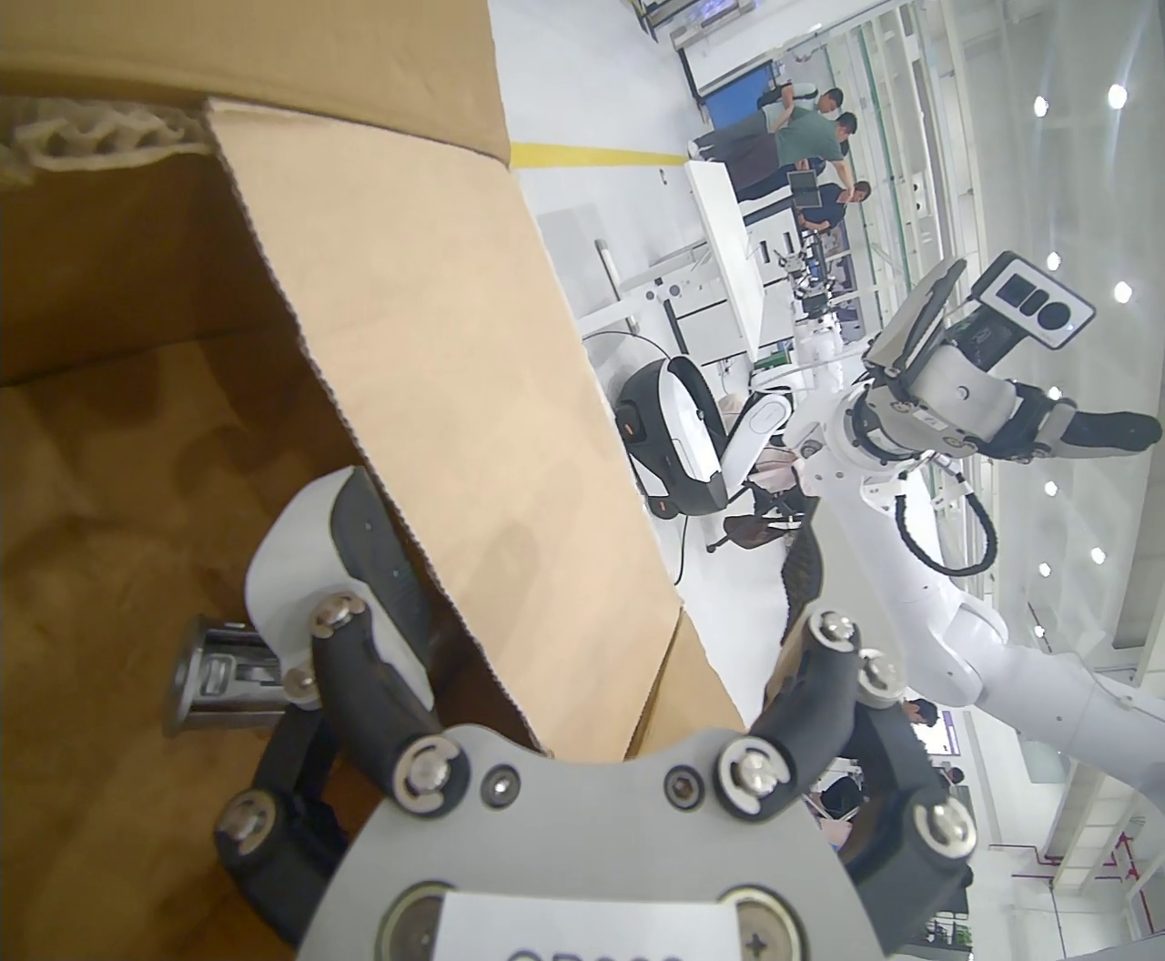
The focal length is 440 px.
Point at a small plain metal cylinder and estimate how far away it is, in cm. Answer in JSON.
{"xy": [224, 682], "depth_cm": 15.4}
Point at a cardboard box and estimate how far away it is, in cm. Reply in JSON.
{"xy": [459, 389], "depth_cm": 13.2}
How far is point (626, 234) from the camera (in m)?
2.492
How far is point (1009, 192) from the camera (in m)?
4.530
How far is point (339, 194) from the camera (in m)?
0.104
